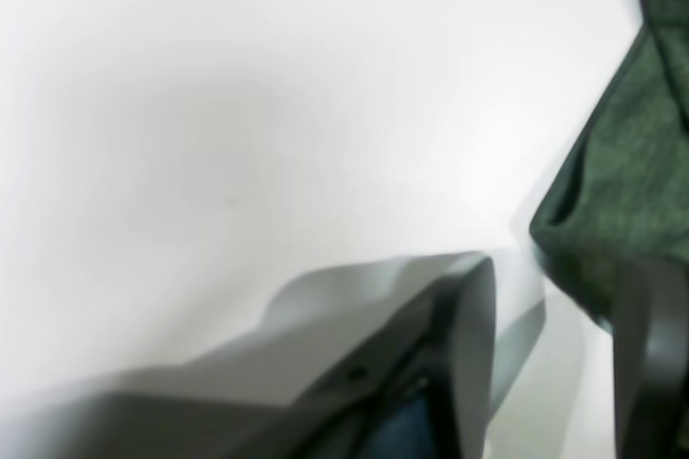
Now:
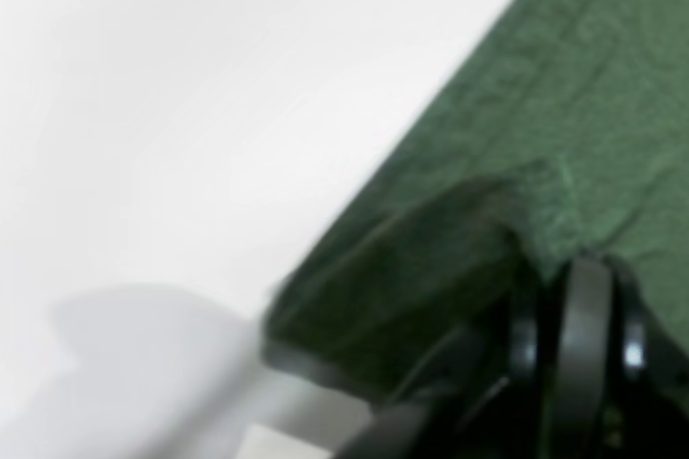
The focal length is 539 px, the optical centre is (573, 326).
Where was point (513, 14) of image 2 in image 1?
out of view
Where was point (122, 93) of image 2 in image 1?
out of view
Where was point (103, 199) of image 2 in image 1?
out of view
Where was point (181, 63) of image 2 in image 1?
out of view
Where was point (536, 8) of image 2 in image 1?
out of view
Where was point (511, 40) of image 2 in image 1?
out of view
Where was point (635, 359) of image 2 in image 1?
on the gripper
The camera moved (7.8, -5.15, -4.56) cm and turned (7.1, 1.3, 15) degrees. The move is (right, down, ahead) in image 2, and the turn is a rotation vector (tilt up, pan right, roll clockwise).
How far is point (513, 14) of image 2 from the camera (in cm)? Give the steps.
In image 1: out of view, so can't triangulate
Estimated depth ≈ 23.3 cm
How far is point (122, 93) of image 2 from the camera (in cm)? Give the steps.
In image 1: out of view, so can't triangulate
Estimated depth ≈ 14.4 cm
